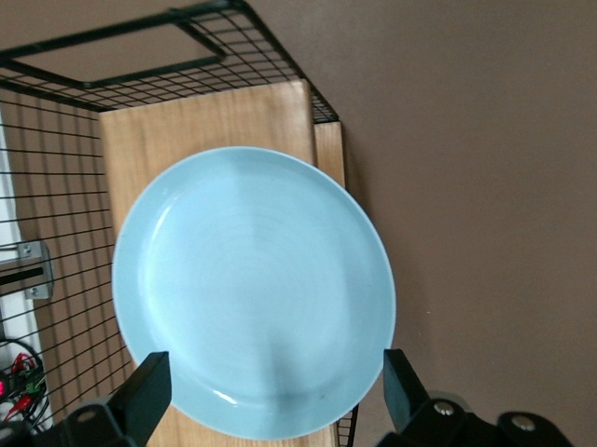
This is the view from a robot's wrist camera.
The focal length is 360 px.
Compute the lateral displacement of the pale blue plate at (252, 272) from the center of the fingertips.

Left 19 millimetres.

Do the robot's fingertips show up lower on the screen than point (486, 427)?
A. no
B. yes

A.

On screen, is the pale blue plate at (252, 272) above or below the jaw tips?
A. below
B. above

B.

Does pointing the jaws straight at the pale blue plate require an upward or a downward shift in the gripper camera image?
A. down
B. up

B.

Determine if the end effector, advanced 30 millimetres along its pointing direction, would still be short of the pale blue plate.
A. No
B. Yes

B.

